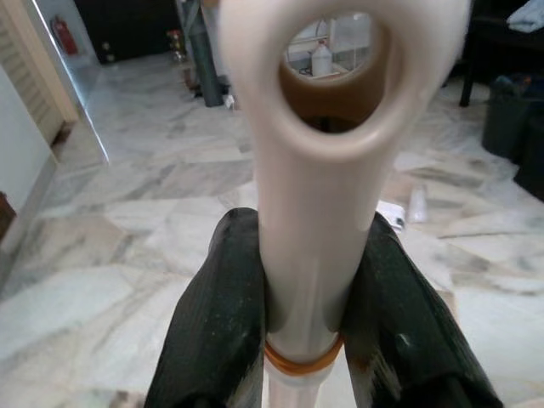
is the camera less than 5 cm away from pixel (233, 243)
True or false? false
Compute the depth of pixel (474, 238) in camera coordinates. ~110.0 cm
Tell me if pixel (450, 256) is nearer to the camera than 200 cm. True or false? true
